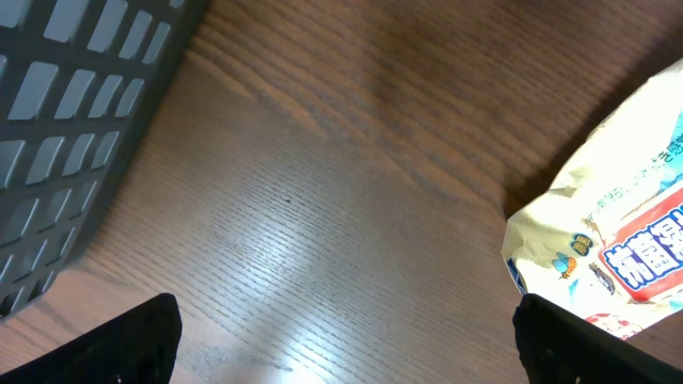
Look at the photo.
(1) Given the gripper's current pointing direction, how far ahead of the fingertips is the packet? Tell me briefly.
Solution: About 11.4 centimetres, forward only.
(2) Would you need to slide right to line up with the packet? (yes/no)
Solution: yes
